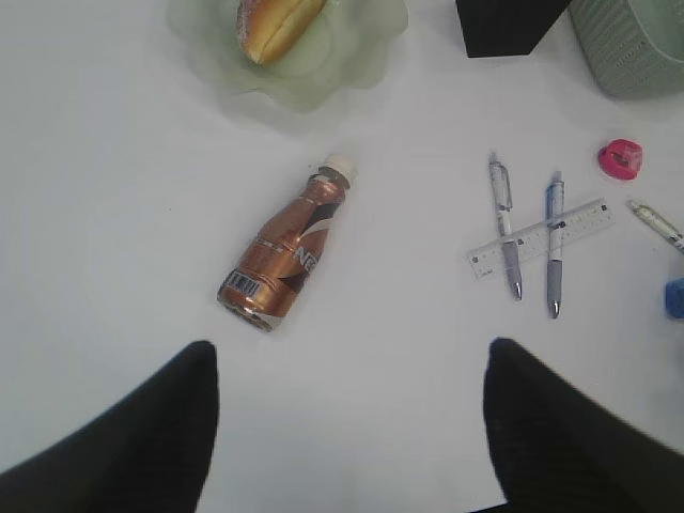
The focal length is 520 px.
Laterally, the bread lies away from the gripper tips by 2.7 inches to the left.
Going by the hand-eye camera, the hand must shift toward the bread up.
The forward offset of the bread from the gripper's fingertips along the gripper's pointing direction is 16.1 inches.
